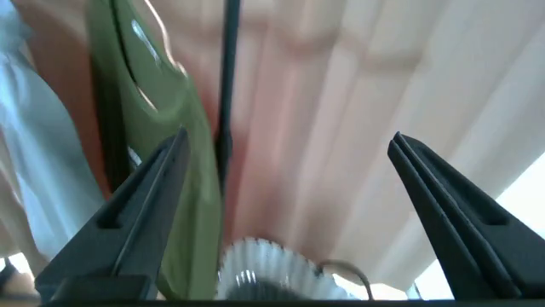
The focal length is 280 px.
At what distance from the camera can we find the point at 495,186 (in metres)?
0.750

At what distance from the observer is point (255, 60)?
0.566 meters

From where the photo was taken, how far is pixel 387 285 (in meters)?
1.056

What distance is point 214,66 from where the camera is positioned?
0.571 m

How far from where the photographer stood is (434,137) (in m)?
0.660

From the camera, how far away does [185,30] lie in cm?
51.7

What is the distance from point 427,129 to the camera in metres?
0.648

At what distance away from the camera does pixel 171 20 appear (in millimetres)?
504
